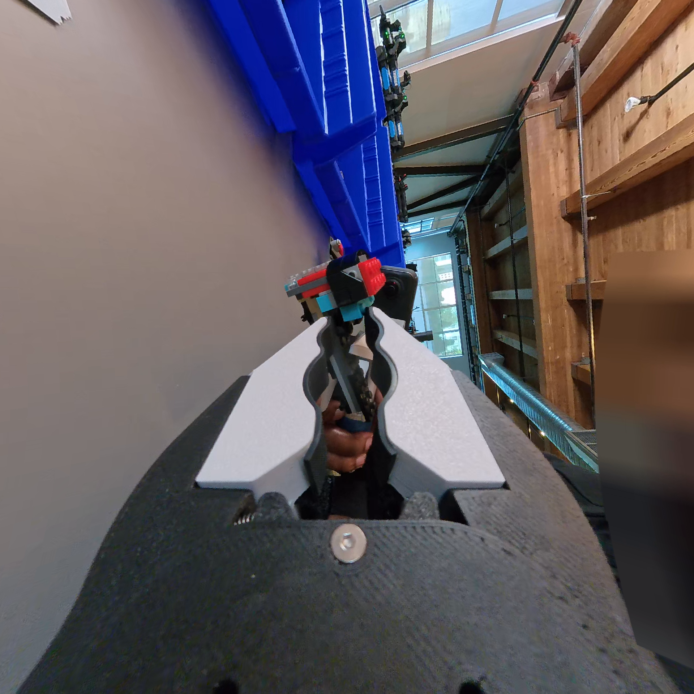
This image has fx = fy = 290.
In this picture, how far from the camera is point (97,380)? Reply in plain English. The depth of point (97,380) is 0.11 m.
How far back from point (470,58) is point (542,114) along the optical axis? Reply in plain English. Subtracting the depth of point (470,58) from that of point (542,114) gives 0.69 m.
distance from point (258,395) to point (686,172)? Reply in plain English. In the real scene, point (258,395) and point (686,172) are separated by 4.33 m, point to point.
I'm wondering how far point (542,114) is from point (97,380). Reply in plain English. The 3D distance between point (97,380) and point (542,114) comes to 5.92 m.
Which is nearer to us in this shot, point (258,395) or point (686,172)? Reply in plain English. In the comparison between point (258,395) and point (686,172), the closer to the camera is point (258,395).
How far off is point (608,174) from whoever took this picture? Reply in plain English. Measured from the camera, point (608,174) is 3.20 m away.
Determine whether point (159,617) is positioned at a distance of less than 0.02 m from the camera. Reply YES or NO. NO
